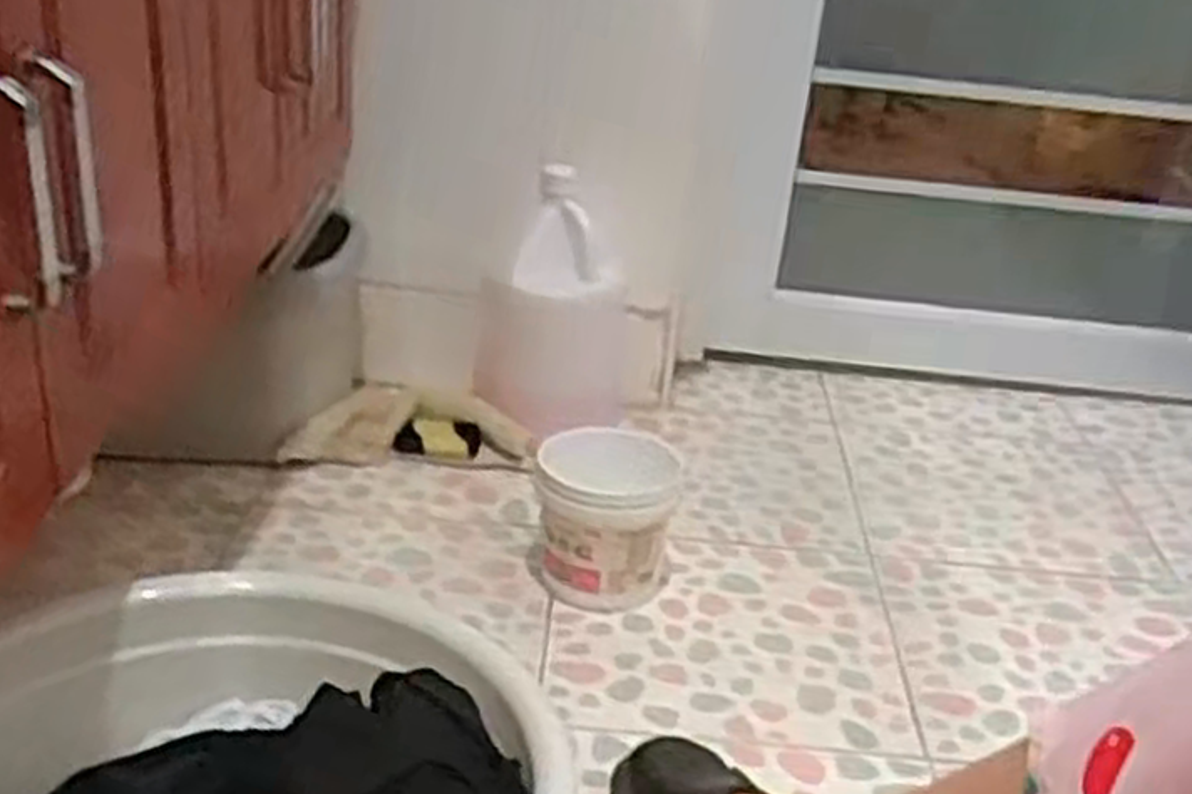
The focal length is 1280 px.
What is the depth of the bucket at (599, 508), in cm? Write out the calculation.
Endpoints: (607, 425), (607, 613)
True span ≈ 16.4 cm
Span in the image = 613 − 425 = 188 px
Depth = focal length × true span ÷ span in the image = 1280 × 16.4 ÷ 188 = 111.7 cm
